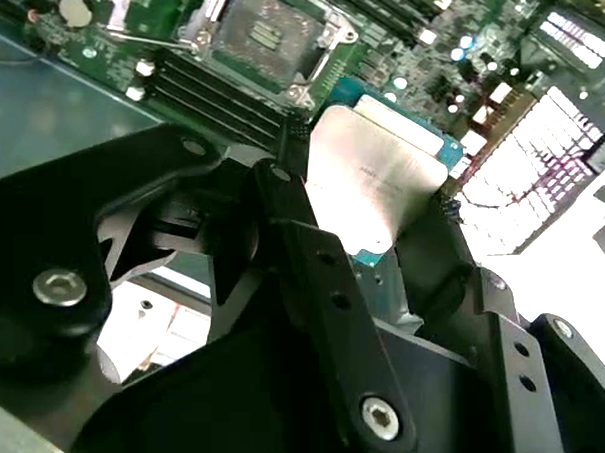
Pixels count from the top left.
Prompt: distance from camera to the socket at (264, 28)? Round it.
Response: 12in.

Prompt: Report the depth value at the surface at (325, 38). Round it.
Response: 12in.

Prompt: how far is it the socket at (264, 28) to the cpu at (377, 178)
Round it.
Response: 8in.

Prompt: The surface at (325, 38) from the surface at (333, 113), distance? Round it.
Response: 8in.

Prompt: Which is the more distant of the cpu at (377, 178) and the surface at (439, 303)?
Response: The cpu at (377, 178).

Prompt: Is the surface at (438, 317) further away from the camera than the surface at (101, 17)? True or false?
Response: False.

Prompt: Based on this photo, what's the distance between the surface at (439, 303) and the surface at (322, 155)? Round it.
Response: 2in.

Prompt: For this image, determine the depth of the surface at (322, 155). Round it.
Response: 6in.

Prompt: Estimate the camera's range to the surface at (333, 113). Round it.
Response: 5in.

